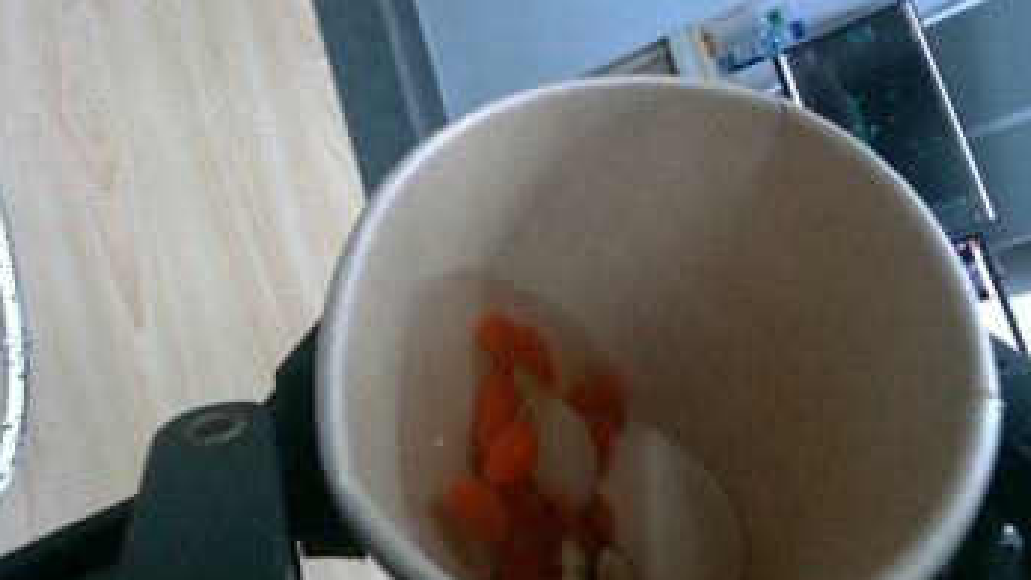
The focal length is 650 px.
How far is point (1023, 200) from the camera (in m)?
1.744
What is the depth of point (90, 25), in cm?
33.8
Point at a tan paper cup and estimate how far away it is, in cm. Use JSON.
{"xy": [646, 212], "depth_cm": 11.2}
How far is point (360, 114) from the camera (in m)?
1.487
